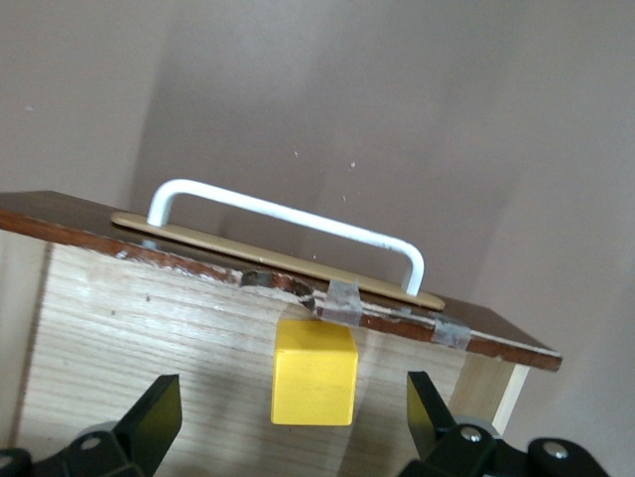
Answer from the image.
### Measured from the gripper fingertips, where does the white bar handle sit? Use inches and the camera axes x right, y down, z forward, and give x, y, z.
(-2.9, -3.5, 2.1)

